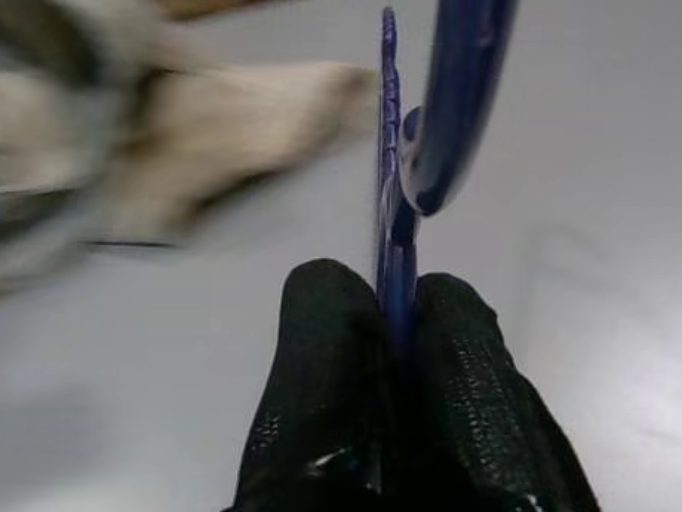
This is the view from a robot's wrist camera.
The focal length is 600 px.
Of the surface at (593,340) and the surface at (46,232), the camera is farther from the surface at (46,232).
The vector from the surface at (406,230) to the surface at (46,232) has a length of 29 centimetres.
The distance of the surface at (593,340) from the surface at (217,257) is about 18 centimetres.
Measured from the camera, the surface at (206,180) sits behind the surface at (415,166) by 27 centimetres.
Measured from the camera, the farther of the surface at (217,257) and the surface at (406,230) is the surface at (217,257).
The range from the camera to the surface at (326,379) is 7 centimetres.
